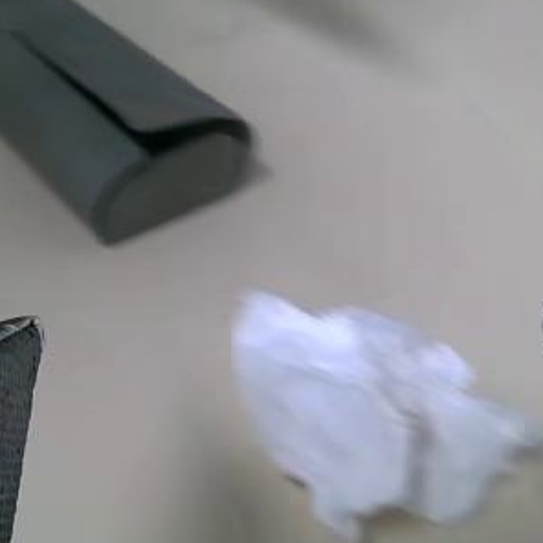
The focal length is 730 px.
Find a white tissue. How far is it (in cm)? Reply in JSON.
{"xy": [367, 410], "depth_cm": 16.5}
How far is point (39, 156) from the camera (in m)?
0.248
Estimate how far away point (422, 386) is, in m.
0.181
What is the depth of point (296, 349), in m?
0.182
